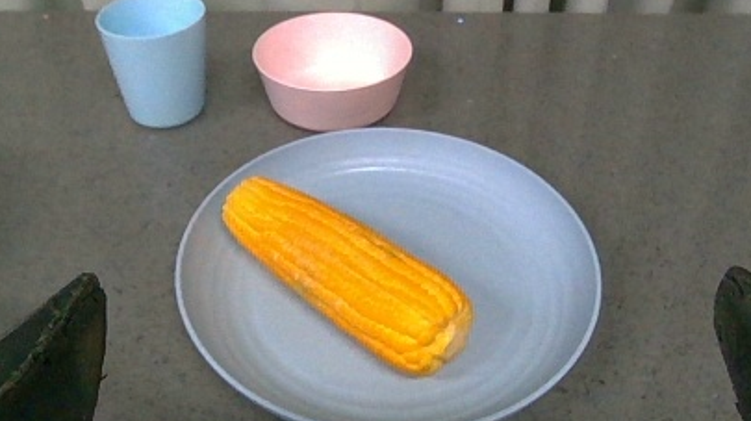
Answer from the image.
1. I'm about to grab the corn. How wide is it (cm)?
5 centimeters
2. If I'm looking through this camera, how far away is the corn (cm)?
36 centimeters
